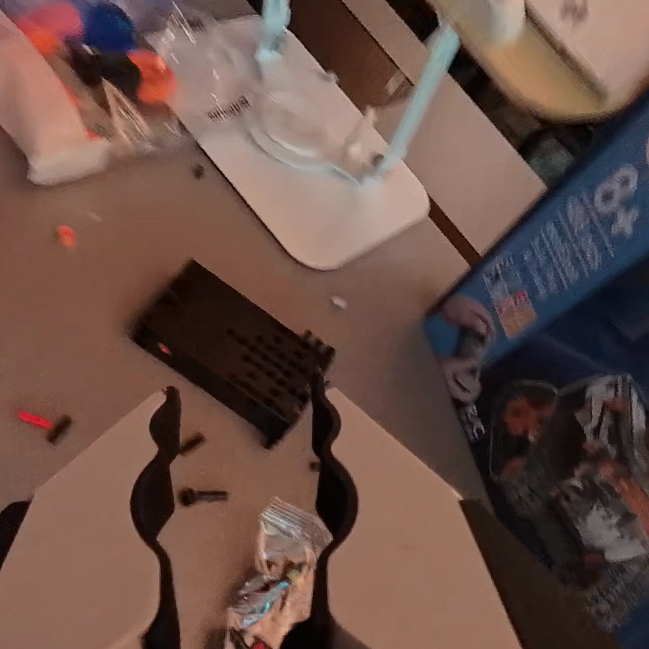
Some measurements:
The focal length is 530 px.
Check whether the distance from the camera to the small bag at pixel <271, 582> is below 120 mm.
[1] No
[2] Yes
[1]
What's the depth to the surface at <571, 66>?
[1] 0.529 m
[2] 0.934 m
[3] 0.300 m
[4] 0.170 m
[3]
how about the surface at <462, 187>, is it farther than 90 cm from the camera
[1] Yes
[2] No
[2]
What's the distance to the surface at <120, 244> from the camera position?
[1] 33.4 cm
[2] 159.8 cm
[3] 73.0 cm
[1]
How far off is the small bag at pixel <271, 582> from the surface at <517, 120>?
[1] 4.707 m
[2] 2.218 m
[2]
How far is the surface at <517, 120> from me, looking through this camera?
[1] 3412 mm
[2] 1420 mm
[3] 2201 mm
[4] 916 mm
[3]
